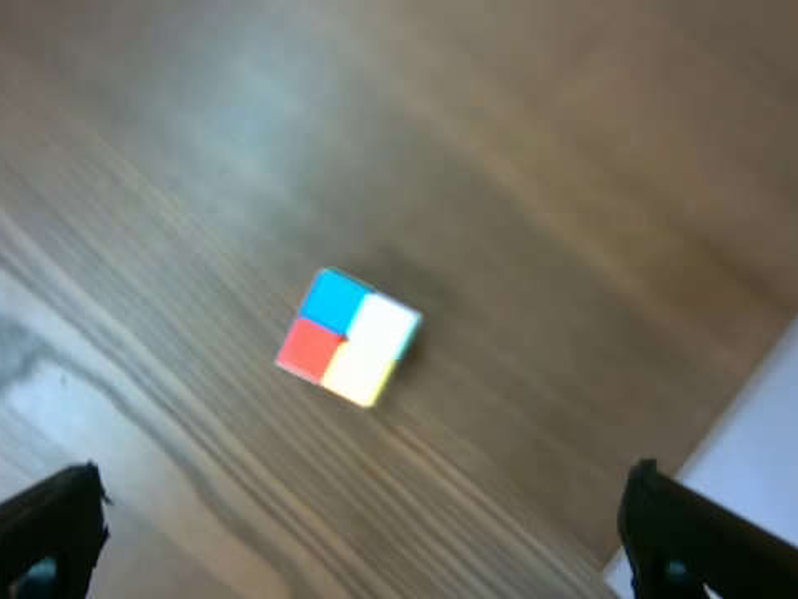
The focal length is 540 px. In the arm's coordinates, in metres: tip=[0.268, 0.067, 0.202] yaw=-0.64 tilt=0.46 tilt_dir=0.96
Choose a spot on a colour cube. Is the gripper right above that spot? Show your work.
Colour cube: at (351, 333)
Going straight down, the gripper lands at: (366, 369)
Offset right in the image ≈ -0.008 m
Offset up in the image ≈ 0.019 m
Image right, in the arm's axes = (cos(yaw), sin(yaw)) = (cos(-0.64), sin(-0.64)) = (0.802, -0.597)
Image up, in the arm's axes = (-sin(yaw), cos(yaw)) = (0.597, 0.802)
Move = offset right * image right + offset up * image up = -0.008 * (0.802, -0.597) + 0.019 * (0.597, 0.802) = (0.005, 0.020) m
New position = tip + move = (0.268, 0.067) + (0.005, 0.020) = (0.273, 0.087) m
Distance to move = sqrt(0.005^2 + 0.020^2) = 0.021 m
Lined up (within 0.02 m)? 0.021 >= 0.02, so no
